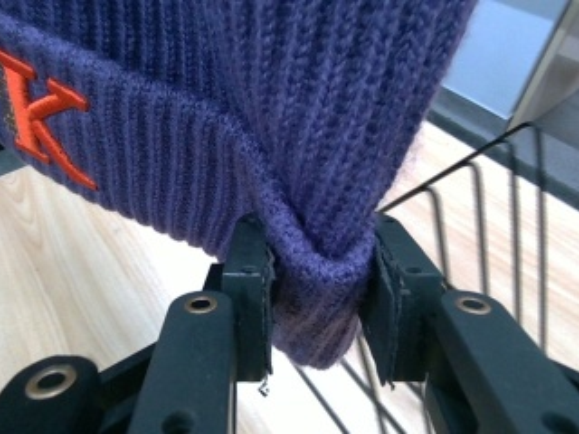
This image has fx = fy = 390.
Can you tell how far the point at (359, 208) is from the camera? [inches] 3.1 inches
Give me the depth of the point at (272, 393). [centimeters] 30.0 centimeters
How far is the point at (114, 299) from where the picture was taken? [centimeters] 35.2 centimeters
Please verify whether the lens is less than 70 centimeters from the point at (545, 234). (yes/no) yes
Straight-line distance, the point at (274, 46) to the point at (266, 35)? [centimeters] 0.2 centimeters
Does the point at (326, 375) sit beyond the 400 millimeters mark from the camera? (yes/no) no
